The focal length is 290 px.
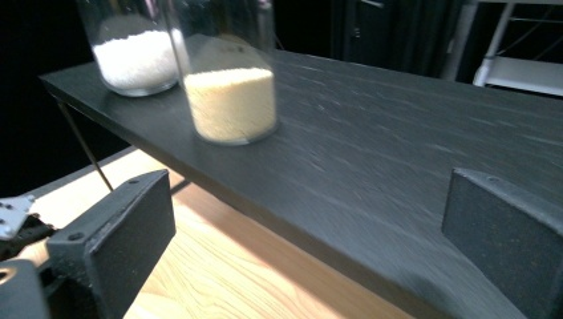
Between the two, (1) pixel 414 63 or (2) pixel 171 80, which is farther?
(1) pixel 414 63

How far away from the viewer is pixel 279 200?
13.2 cm

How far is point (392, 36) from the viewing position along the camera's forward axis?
6.518ft

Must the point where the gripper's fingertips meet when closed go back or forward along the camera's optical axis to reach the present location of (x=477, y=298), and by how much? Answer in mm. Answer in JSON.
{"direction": "back", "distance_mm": 26}

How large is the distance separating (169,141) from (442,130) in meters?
0.168

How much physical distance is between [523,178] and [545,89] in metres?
1.845

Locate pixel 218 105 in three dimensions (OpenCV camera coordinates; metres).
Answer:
(-0.035, -0.031, 0.163)

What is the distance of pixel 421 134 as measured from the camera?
6.64 inches

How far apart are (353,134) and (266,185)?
6.6 cm

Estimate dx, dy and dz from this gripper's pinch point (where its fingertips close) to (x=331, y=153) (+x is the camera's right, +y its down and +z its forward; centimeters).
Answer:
(1.9, -1.2, 4.7)

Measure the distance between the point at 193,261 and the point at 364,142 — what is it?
0.932ft

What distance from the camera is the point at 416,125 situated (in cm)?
17.7

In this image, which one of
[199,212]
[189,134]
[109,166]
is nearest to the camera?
[189,134]

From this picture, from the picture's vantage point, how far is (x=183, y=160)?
165 mm

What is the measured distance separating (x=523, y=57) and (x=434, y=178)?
200.3 centimetres

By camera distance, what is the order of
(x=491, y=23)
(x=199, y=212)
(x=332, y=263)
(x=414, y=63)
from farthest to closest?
(x=414, y=63), (x=491, y=23), (x=199, y=212), (x=332, y=263)

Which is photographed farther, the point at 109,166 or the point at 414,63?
the point at 414,63

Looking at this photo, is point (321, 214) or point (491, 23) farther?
point (491, 23)

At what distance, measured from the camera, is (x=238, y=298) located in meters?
0.317

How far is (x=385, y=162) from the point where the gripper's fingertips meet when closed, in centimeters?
5.9

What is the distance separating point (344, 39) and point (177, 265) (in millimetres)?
1426

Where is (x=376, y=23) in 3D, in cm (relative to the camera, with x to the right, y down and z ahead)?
(57.5, -82.3, 171.8)

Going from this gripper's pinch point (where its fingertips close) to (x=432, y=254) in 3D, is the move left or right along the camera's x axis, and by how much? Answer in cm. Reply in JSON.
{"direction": "right", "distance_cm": 4.5}

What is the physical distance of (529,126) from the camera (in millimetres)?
170

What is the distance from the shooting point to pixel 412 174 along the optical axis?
14.0 centimetres

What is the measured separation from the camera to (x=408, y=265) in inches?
3.92

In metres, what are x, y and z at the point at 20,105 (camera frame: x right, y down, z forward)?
(-0.843, -0.179, 0.929)
